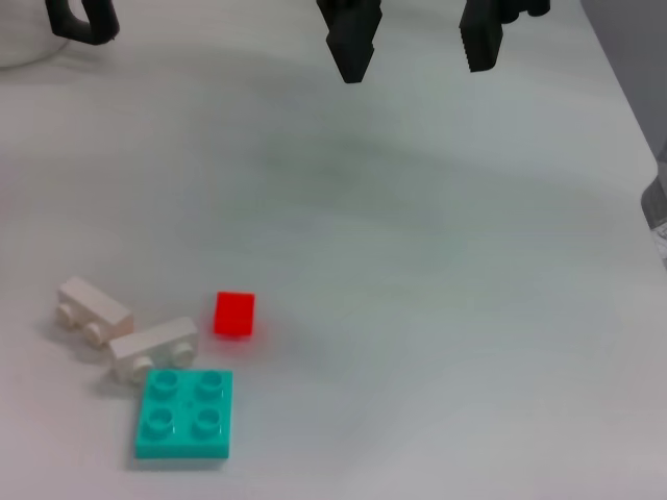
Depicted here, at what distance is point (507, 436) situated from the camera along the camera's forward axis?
24.5cm

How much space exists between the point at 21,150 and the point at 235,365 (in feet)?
0.596

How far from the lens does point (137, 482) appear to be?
0.212 meters

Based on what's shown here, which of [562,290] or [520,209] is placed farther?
[520,209]

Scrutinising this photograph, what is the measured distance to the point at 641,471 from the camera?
24.2 centimetres

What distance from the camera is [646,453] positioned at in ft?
0.814

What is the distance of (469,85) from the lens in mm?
471

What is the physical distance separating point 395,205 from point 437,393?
0.404 ft

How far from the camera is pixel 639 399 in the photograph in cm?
26.8

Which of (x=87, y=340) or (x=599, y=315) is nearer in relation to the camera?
(x=87, y=340)

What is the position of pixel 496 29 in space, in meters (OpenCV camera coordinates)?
(0.053, -0.071, 0.202)

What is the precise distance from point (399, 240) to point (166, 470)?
163mm

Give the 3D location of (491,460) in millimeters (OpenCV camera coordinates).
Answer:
(60, 76, 236)

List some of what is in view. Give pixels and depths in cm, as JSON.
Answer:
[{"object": "red block", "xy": [235, 314], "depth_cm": 25.9}, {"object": "teal block", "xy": [183, 415], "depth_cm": 22.3}, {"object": "white blocks", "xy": [125, 328], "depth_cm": 24.8}]

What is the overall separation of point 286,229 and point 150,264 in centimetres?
6.9

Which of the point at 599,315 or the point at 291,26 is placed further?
the point at 291,26

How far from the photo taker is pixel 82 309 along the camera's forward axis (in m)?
0.249

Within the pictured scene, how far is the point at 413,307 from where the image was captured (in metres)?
0.289
